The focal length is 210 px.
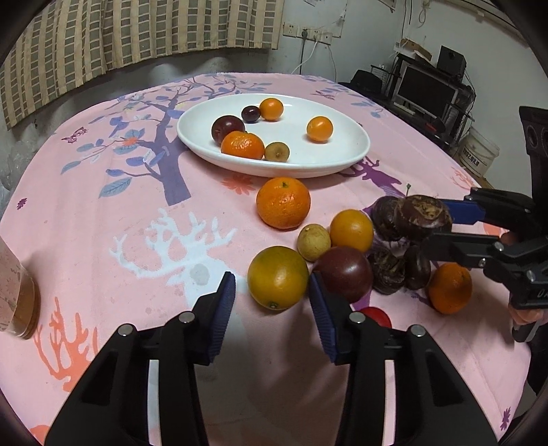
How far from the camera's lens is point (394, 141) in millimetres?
331

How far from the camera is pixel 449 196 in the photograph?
0.25 metres

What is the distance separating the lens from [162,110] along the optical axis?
12.47 inches

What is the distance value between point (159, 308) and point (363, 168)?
26.9 cm

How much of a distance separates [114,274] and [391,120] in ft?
1.90

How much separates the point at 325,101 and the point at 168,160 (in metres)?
0.40

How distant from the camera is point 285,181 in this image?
0.16 m

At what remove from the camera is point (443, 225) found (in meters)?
0.09

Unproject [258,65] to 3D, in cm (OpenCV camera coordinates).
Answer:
(-6.6, -85.3, 88.4)

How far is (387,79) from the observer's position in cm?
104.3

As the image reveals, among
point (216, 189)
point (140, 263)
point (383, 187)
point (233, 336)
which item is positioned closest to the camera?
point (233, 336)

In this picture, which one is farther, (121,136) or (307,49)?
(307,49)

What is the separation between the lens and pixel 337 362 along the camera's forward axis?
0.06m

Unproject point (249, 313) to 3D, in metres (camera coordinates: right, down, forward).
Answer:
(-0.014, 0.056, 0.127)

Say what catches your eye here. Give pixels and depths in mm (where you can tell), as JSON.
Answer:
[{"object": "longan", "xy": [313, 242], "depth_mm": 145}, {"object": "large orange", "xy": [283, 202], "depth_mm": 156}, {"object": "dark brown water chestnut", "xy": [423, 214]}, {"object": "dark plum", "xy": [344, 272], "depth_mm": 114}, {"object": "pink printed cloth", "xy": [136, 213], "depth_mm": 166}, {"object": "white oval plate", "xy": [346, 161], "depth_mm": 187}]

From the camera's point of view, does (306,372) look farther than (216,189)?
No

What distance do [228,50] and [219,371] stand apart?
3.814 ft

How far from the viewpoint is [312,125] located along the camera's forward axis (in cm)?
25.4
